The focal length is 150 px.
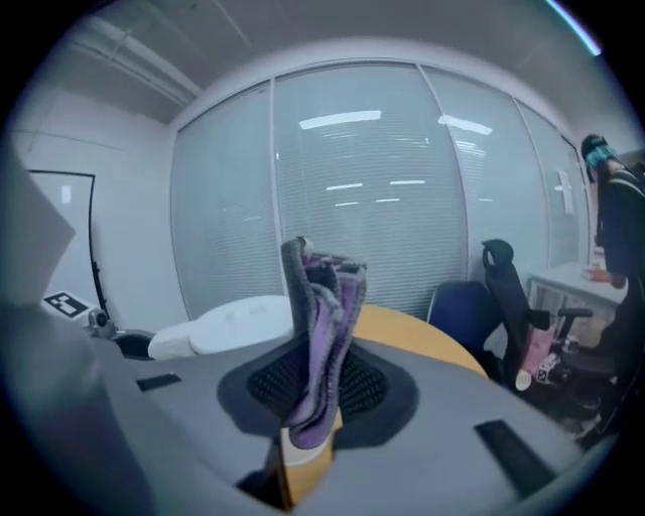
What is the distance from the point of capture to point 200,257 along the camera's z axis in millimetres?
976

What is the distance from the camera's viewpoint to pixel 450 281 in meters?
0.720

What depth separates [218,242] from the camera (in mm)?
930

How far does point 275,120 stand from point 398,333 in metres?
1.334

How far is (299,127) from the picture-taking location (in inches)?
29.69

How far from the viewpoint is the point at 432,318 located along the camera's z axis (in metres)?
0.648

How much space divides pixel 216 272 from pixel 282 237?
1.941 ft

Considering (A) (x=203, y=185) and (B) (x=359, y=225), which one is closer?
(B) (x=359, y=225)

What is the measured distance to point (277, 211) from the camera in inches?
32.91

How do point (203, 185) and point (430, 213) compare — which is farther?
point (203, 185)

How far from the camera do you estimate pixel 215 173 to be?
34.47 inches

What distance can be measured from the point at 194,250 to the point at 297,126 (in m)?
1.157

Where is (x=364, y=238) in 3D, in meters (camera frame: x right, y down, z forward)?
(0.214, -0.104, 0.782)

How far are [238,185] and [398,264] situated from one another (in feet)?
3.545

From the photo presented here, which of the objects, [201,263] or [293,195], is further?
[201,263]

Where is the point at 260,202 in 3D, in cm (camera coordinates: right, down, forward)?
(-38.0, -33.8, 84.8)

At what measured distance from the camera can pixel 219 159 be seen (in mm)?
858

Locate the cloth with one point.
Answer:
(323, 328)
